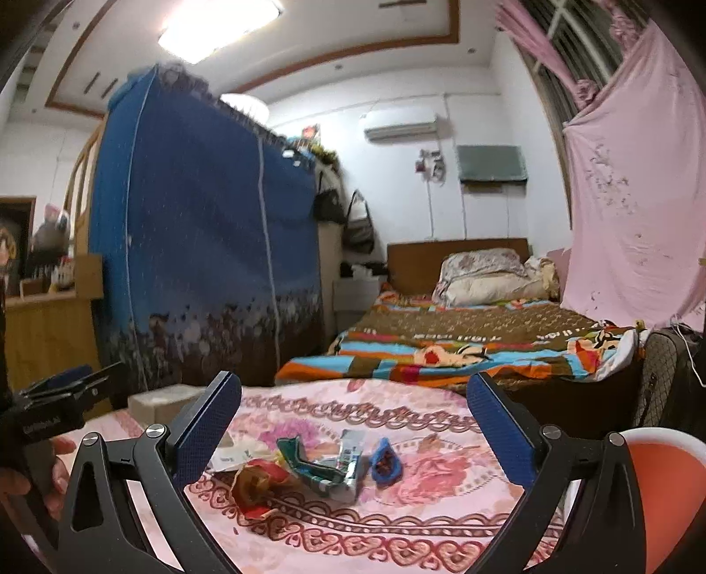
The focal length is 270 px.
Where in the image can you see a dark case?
(666, 375)

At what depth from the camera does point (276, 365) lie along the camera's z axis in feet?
4.549

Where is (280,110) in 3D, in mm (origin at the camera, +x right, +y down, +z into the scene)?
(-922, -2443, 2913)

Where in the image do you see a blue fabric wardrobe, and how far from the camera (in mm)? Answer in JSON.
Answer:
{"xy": [198, 247], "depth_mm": 920}

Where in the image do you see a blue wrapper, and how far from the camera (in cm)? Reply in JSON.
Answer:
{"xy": [386, 460], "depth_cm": 21.2}

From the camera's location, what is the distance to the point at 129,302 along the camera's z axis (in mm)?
662

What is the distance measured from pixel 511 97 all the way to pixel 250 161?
2589 mm

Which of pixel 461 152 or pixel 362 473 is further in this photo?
pixel 461 152

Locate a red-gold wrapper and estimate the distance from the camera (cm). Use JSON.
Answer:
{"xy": [258, 483], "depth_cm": 16.9}

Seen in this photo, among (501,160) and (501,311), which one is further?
(501,160)

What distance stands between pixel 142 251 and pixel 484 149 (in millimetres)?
2841

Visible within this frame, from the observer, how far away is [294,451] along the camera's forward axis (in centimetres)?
19.6

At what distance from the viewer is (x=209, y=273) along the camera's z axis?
976 mm

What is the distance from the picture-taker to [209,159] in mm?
952

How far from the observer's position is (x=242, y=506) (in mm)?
151

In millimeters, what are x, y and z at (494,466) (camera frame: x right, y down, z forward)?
(130, 154, 183)

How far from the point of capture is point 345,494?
7.09 inches

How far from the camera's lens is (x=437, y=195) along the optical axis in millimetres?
2476

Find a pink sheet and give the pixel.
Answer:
[640,199]

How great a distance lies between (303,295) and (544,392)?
4.812 ft

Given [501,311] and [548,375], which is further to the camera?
[501,311]

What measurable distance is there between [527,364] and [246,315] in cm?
111.2
